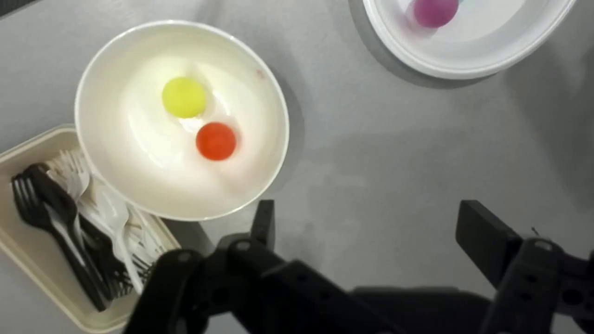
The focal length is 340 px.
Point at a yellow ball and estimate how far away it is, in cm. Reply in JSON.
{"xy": [184, 97], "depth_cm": 32.3}
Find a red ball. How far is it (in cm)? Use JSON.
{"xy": [216, 141], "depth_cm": 34.1}
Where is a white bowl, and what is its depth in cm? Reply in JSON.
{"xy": [116, 185], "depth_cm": 31.2}
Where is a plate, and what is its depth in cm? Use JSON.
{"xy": [445, 72], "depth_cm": 34.4}
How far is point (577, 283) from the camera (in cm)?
11.1
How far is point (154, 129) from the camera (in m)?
0.344
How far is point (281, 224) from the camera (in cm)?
41.6
